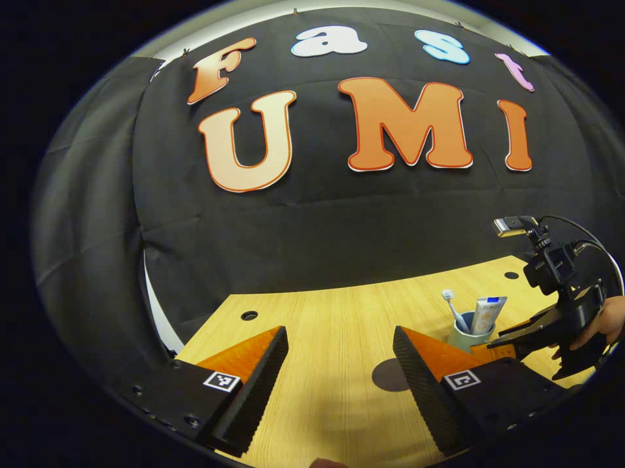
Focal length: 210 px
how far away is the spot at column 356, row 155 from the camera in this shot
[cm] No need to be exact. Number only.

51

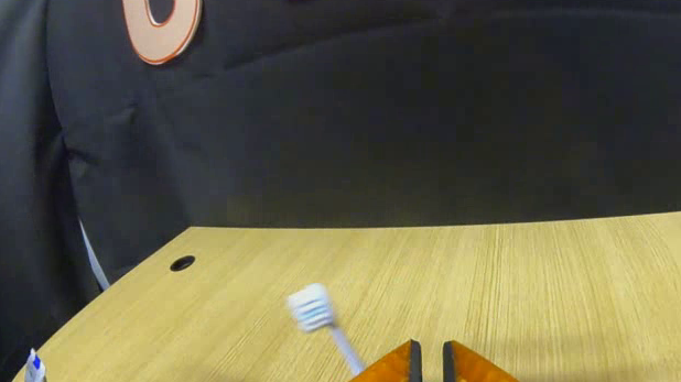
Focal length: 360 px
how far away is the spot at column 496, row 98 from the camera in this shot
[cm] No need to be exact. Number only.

33

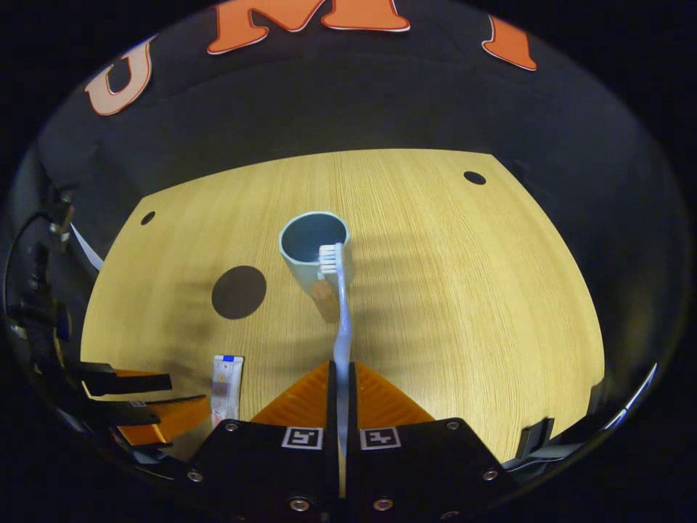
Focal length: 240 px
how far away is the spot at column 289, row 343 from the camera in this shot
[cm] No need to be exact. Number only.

27

